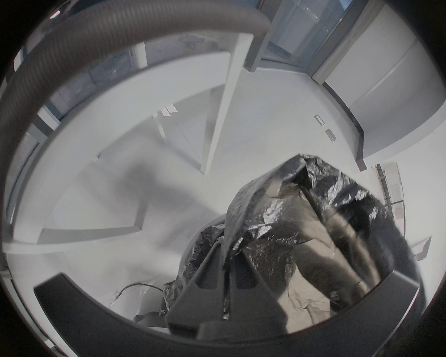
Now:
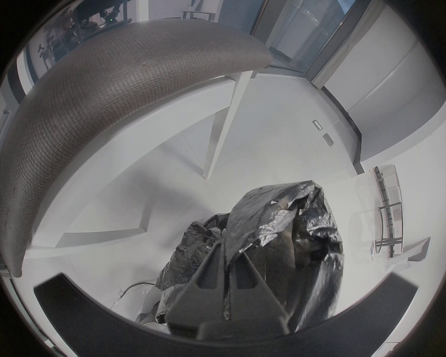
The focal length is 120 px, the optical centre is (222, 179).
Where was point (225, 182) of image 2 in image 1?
[225, 177]
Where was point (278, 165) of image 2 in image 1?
[280, 159]
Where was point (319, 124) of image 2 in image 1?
[322, 119]
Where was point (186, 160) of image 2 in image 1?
[183, 154]
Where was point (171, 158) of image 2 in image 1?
[167, 153]
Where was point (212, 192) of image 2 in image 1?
[211, 187]
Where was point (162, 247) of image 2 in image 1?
[158, 247]
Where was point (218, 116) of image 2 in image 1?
[213, 97]
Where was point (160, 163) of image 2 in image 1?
[156, 158]
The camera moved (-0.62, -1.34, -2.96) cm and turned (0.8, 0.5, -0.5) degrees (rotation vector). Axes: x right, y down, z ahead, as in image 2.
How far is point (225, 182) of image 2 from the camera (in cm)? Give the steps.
Same point in image 1: (225, 177)
Lens distortion: small
Corrected for the turn = (225, 177) rotated by (-0.8, -0.5, 0.5) degrees = (224, 179)
Parallax in y = 179 - 182 = -3 px, too small to triangulate
Depth by eye ≈ 50.7 cm
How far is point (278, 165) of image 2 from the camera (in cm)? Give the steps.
Same point in image 1: (280, 159)
Lens distortion: small
Corrected for the turn = (280, 159) rotated by (-0.8, -0.5, 0.5) degrees = (279, 161)
Parallax in y = 161 - 165 = -4 px, too small to triangulate
Depth by eye ≈ 60.3 cm
